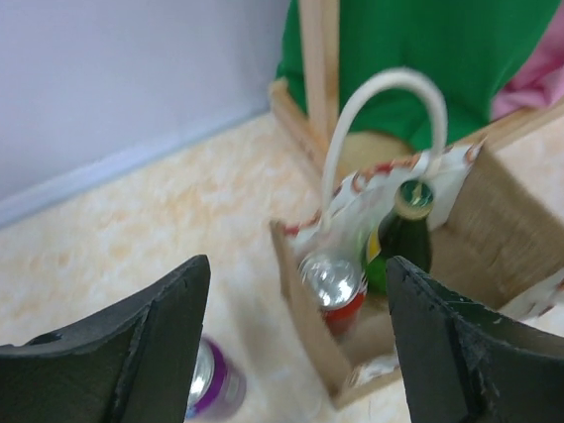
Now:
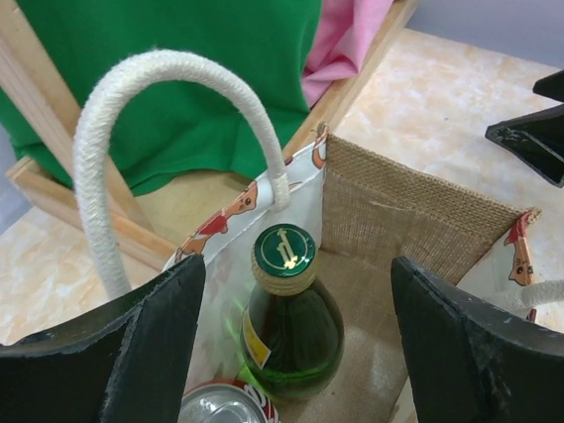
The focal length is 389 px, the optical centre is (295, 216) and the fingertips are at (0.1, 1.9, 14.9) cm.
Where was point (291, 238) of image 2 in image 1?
[422, 191]
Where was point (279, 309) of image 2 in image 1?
[397, 226]
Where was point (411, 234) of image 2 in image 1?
[512, 239]
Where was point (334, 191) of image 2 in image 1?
[470, 186]
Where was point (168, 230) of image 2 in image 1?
[346, 163]
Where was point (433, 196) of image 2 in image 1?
[534, 215]
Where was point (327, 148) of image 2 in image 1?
[479, 153]
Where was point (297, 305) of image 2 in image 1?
[408, 228]
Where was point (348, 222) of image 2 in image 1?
[472, 213]
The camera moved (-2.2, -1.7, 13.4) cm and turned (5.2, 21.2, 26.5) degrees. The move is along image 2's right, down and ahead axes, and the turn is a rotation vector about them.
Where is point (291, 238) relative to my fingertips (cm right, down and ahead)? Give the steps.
In image 1: (422, 191)
Lens distortion: small
Without the rotation = (422, 191) rotated by (-5.2, -21.2, -26.5) degrees = (263, 206)
Disparity in y = 206 - 238 = -32 px
Pixels from centre = 206 - 216 = -10 px
Depth = (focal length * move down - pixels from centre * move ahead) / disparity = (389 * (-1.7) - (-10) * 13.4) / (-32) = (-661.3 - (-134)) / (-32) = -527.3 / (-32) = 16.5 cm
Right of the camera = (x - centre x) * depth / focal length = (291 - 295) * 16.5 / 389 = -0.2 cm
Down from the camera = (y - centre y) * depth / focal length = (238 - 216) * 16.5 / 389 = 0.9 cm
Offset = (right, down, depth) - fingertips = (-0.2, 0.9, 16.5) - (0.1, 1.9, 14.9) = (-0.3, -1.0, 1.6) cm
If I closed now, would that point be between the fingertips? no
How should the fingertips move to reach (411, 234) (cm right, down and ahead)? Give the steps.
In image 1: (512, 239)
Lens distortion: small
Without the rotation = (512, 239) rotated by (-5.2, -21.2, -26.5) degrees = (350, 212)
Disparity in x = 350 - 411 = -61 px
Pixels from centre = 350 - 295 = 55 px
Depth = (focal length * move right - pixels from centre * move ahead) / disparity = (389 * (-2.2) - 55 * 13.4) / (-61) = (-855.8 - 737) / (-61) = -1592.8 / (-61) = 26.1 cm
Right of the camera = (x - centre x) * depth / focal length = (411 - 295) * 26.1 / 389 = 7.8 cm
Down from the camera = (y - centre y) * depth / focal length = (234 - 216) * 26.1 / 389 = 1.2 cm
Offset = (right, down, depth) - fingertips = (7.8, 1.2, 26.1) - (0.1, 1.9, 14.9) = (7.7, -0.7, 11.2) cm
If I closed now, would that point be between the fingertips? no
